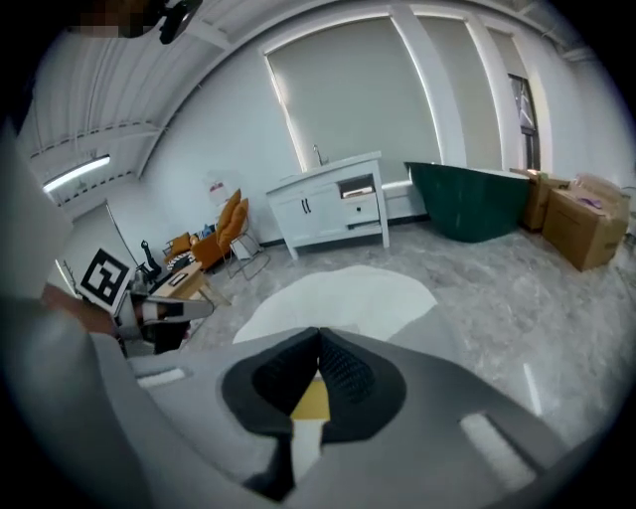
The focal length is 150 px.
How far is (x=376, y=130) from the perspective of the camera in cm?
117.5

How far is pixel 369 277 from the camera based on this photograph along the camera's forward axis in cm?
66.3

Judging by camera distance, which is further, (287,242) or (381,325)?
(287,242)

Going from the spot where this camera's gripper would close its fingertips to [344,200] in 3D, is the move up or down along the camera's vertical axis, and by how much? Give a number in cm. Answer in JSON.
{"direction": "up", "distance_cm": 50.3}

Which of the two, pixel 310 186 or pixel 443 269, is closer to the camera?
pixel 443 269

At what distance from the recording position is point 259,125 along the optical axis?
1.282 m

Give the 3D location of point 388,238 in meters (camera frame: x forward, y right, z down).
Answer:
(1.194, 0.551, -0.172)

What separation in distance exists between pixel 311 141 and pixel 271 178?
2.027 ft

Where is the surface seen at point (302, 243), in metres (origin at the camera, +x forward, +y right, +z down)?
(1.411, -0.188, -0.147)

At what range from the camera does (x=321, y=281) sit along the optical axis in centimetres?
75.3

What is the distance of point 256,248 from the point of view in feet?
6.936

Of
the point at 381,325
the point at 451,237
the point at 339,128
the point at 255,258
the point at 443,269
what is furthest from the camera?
the point at 255,258

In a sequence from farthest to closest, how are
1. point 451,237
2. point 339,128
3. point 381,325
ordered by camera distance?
point 339,128 → point 451,237 → point 381,325

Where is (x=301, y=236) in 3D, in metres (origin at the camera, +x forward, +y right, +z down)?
(1.375, -0.193, -0.208)

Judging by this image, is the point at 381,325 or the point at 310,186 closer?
the point at 381,325

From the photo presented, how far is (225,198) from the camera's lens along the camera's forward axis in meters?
1.715

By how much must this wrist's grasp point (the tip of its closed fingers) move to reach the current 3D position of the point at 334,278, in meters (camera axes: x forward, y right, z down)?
(0.634, 0.067, 0.049)

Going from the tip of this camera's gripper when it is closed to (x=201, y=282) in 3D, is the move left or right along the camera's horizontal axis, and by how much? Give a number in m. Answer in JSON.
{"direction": "left", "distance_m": 0.925}

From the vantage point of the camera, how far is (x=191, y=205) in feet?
6.842

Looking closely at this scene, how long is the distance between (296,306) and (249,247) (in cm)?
163.6

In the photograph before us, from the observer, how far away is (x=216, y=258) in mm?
2018

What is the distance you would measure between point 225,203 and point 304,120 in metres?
1.399

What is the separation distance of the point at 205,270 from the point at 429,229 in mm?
3171

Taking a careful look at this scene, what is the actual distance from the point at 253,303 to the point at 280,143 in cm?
164.6

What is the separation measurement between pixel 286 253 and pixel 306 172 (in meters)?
0.993

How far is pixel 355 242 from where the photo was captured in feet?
4.903

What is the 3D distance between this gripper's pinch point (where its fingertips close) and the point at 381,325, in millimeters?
462
